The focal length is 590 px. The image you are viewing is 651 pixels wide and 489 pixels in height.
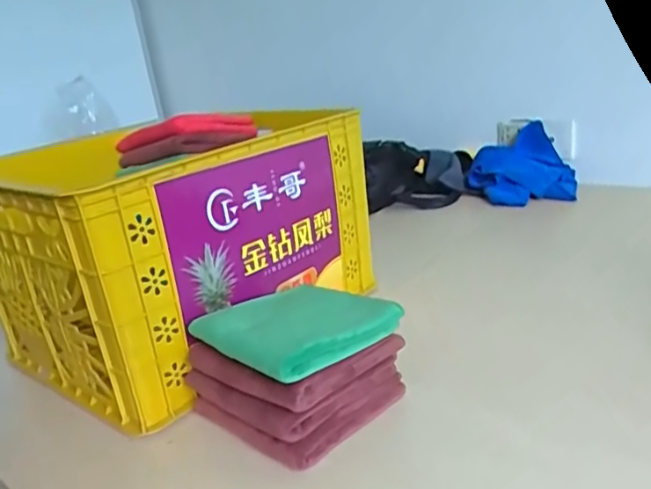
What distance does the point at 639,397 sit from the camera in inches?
25.47

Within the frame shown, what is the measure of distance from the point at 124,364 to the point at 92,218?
0.551 feet

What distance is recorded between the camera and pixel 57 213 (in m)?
0.624

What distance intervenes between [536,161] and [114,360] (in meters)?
1.144

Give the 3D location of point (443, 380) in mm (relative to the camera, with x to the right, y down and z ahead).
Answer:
(139, 160, 690)

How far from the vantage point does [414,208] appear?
1462 millimetres

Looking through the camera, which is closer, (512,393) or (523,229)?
(512,393)

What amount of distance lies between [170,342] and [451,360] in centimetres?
35.2

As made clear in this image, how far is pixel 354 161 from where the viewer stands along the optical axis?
964 mm

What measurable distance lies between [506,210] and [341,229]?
0.631m

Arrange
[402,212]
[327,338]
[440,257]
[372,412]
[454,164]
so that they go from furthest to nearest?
[454,164] > [402,212] > [440,257] > [372,412] > [327,338]

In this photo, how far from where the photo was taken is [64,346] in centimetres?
75.0

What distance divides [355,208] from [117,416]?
483 millimetres

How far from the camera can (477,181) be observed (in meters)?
1.532

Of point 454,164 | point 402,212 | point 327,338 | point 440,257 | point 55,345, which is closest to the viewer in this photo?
point 327,338

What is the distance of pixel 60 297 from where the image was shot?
2.296ft

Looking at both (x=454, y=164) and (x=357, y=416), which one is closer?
(x=357, y=416)

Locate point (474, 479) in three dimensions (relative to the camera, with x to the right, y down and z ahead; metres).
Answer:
(0.134, 0.211, 0.526)

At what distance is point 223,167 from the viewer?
2.459 feet

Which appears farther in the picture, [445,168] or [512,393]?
[445,168]

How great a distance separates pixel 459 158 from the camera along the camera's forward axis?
1735mm

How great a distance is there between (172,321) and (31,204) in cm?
21.1

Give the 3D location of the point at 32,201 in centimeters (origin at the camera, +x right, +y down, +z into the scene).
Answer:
(-33.3, -4.8, 66.5)
